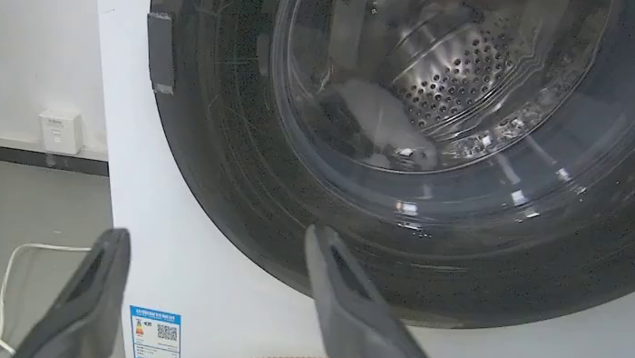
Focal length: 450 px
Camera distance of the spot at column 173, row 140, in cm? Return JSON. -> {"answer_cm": 38.3}
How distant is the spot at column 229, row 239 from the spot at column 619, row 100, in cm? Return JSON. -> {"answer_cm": 35.4}
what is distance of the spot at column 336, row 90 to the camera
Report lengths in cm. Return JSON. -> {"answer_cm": 43.5}
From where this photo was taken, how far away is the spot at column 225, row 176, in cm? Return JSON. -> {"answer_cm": 40.1}
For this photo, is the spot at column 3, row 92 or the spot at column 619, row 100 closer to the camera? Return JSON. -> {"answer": "spot at column 619, row 100"}
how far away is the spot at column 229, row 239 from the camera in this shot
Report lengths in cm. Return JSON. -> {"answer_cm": 43.2}
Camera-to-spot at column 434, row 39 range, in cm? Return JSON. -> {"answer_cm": 41.6}
